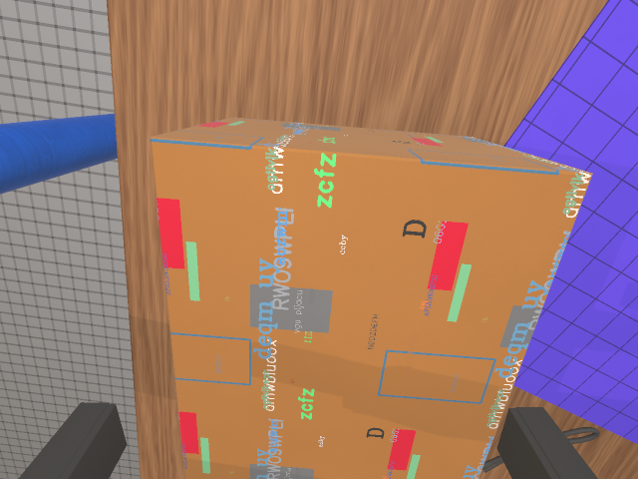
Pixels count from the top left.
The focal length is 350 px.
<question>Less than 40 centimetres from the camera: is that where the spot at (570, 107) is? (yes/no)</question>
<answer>Yes</answer>
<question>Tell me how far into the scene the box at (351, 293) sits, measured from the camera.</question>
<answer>12.5 centimetres</answer>
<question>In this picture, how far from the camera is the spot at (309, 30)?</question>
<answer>18.2 centimetres</answer>
